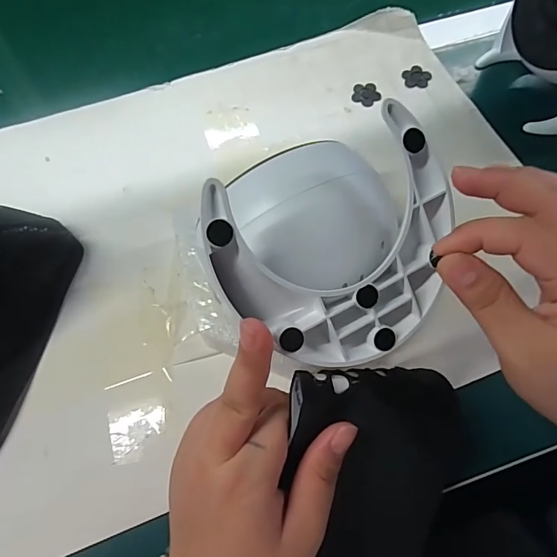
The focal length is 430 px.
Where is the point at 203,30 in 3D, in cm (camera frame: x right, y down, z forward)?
(-7.8, -26.0, 44.6)

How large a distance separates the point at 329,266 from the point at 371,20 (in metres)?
0.334

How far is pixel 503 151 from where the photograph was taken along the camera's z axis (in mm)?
359

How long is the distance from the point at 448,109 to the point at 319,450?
1.054 ft

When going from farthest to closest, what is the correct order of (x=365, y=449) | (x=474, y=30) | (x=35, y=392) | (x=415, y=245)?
1. (x=474, y=30)
2. (x=35, y=392)
3. (x=365, y=449)
4. (x=415, y=245)

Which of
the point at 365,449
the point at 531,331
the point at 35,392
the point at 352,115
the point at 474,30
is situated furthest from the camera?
the point at 474,30

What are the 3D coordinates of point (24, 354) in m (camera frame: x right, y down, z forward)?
(-0.174, 0.052, 0.292)

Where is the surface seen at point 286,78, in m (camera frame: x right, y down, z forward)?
(0.008, -0.189, 0.402)

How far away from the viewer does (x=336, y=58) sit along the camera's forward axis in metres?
0.408

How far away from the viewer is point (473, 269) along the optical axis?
189 millimetres

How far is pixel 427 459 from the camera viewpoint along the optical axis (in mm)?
238

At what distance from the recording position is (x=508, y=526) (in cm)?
40.3

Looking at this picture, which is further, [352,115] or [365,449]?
[352,115]

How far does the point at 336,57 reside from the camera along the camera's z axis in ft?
1.338

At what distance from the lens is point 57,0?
70.2cm

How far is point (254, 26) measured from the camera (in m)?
0.437

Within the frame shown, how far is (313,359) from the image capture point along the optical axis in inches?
7.66

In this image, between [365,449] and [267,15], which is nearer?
[365,449]

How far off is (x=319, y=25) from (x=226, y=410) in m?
0.404

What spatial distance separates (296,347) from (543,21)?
329 millimetres

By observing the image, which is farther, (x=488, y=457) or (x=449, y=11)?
(x=449, y=11)

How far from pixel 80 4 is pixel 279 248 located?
73.7 cm

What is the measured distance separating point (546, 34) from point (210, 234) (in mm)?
325
